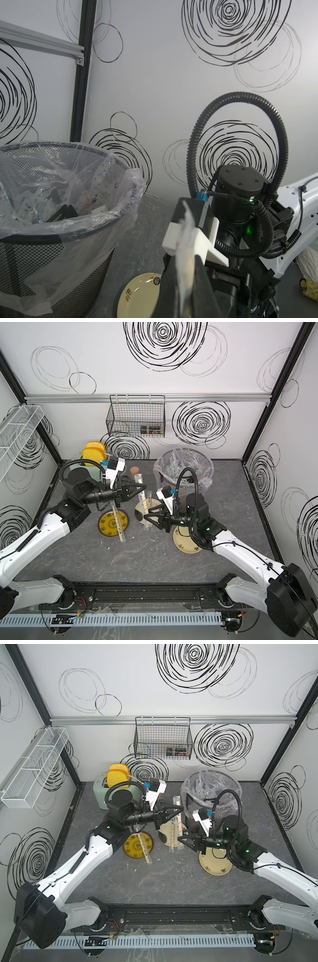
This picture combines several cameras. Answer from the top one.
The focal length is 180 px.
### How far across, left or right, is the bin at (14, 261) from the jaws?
Left 197 mm

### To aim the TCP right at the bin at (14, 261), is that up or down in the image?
Down

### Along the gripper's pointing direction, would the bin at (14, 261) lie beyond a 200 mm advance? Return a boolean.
False

